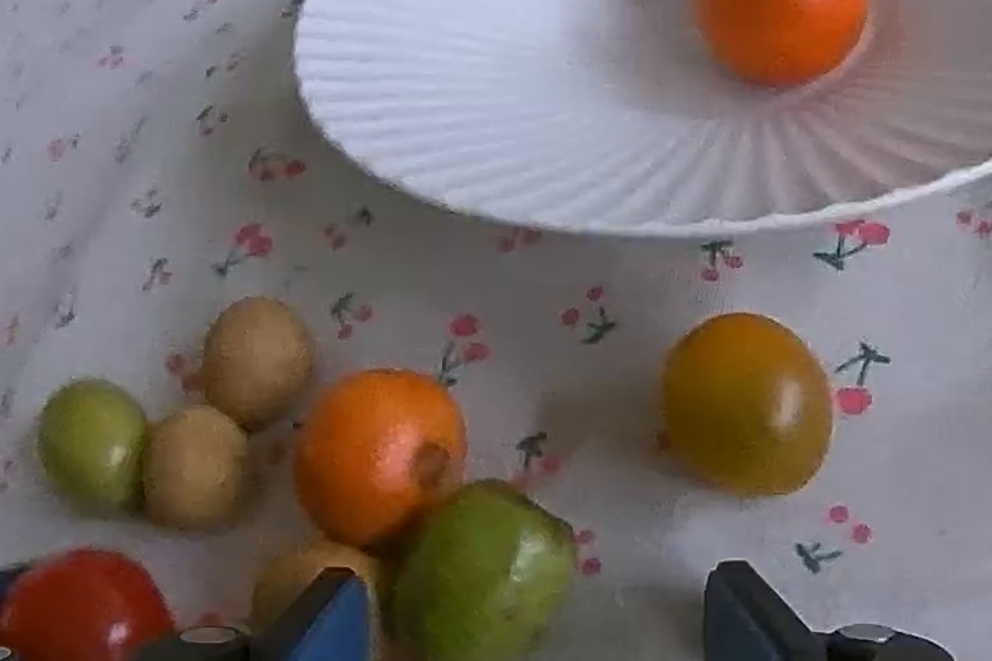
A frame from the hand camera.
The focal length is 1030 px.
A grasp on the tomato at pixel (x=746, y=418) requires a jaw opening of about 0.03 m.
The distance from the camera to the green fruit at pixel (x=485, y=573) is 0.16 m.
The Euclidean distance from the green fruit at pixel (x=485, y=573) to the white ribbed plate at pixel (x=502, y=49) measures 0.15 m.
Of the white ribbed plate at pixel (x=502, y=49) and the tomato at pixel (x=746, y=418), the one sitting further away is the white ribbed plate.
